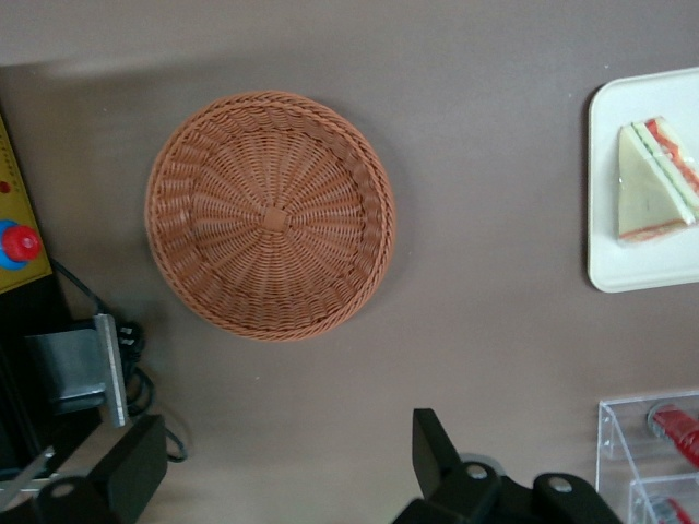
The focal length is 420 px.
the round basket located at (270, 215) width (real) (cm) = 29
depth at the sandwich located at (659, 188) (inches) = 19
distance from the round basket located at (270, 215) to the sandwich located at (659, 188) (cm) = 45
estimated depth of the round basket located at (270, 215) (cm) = 53
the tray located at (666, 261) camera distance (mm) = 557
